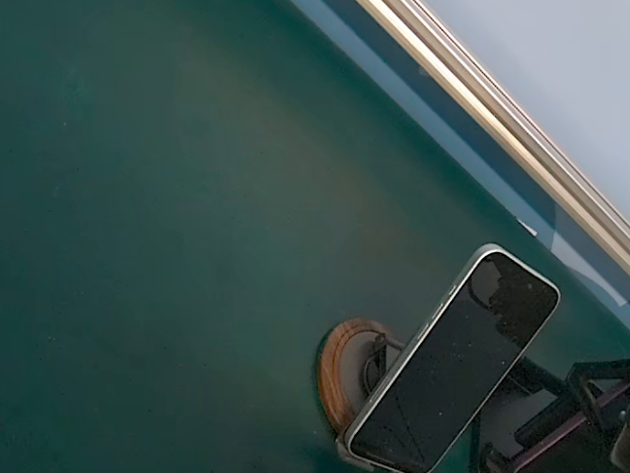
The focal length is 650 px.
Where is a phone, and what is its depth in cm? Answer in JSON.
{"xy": [448, 370], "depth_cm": 37.7}
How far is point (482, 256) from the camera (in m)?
0.354
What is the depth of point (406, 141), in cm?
57.9
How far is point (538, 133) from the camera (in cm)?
57.9
